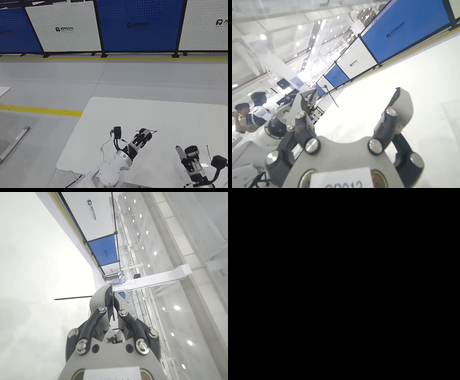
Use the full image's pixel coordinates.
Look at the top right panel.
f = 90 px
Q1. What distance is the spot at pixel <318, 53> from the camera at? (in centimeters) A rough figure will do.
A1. about 741 centimeters

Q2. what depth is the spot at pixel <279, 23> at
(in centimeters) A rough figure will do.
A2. about 458 centimeters

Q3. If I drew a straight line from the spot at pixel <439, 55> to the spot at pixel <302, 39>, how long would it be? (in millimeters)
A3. about 8415 millimeters

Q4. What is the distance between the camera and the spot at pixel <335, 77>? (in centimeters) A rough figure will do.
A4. about 388 centimeters

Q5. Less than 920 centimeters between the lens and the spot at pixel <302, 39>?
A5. yes

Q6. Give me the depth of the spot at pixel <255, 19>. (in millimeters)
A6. about 4073 millimeters

